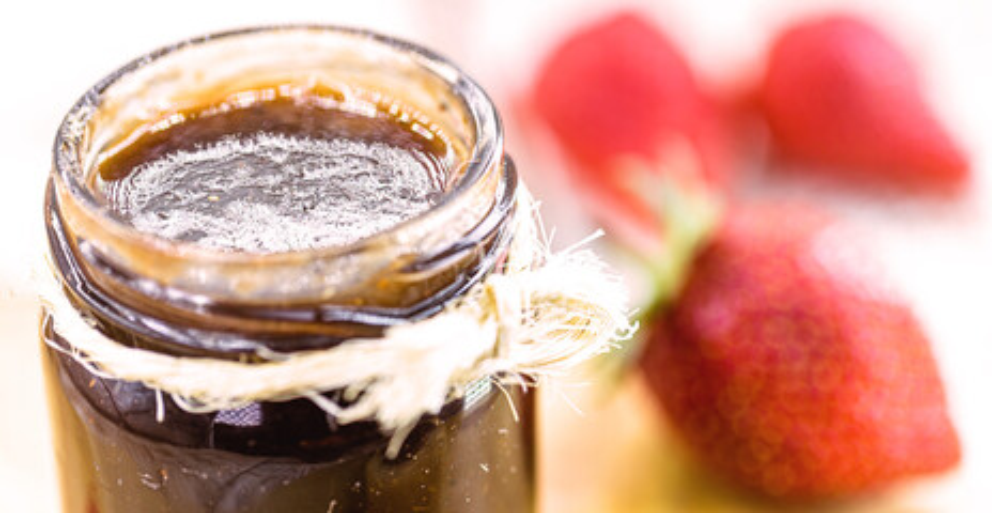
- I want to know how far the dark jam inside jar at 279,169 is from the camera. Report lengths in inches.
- 10.8 inches
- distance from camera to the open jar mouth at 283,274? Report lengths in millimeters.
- 243 millimeters
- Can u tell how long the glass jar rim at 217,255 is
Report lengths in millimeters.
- 52 millimeters
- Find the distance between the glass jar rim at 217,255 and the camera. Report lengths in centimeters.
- 24.3 centimeters
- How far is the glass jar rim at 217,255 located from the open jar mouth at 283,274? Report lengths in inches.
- 0.3 inches
